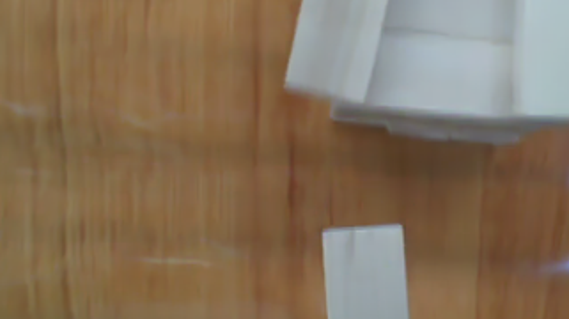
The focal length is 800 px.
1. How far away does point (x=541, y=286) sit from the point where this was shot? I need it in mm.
about 337 mm
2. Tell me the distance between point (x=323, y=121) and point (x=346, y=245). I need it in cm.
about 16.6 cm
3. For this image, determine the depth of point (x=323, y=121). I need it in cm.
about 34.0 cm
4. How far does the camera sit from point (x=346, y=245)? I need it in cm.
about 17.7 cm
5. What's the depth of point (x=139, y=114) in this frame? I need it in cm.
about 34.3 cm
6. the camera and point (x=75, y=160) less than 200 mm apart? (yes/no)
no
